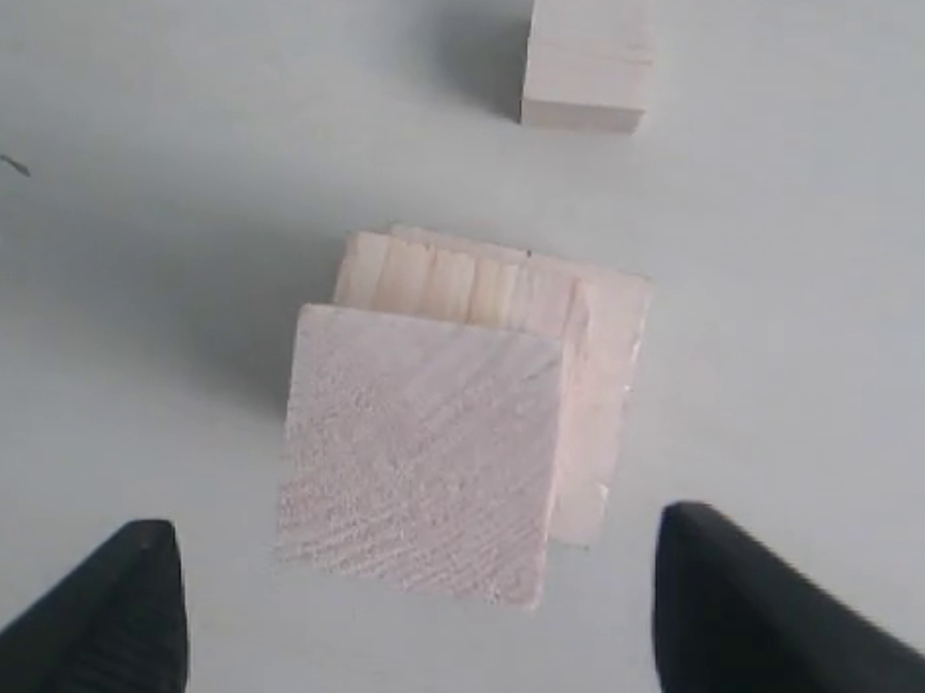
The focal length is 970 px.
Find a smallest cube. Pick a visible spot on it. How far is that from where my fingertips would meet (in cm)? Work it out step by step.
Where the fingertips would meet: pixel (415, 587), depth: about 12.0 cm
Smallest cube: pixel (587, 75), depth: about 32.0 cm
Ahead = object depth - fingertip depth = 32.0 - 12.0 = 20.0 cm
Right of the fingertips: about 5.9 cm
Down from the fingertips: about -11.2 cm
Straight-line distance = sqrt(ahead^2 + right^2 + down^2) = sqrt(20.0^2 + 5.9^2 + (-11.2)^2) = 23.7 cm
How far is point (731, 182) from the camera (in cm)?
35.4
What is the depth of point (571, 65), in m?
0.321
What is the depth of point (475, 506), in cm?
17.3
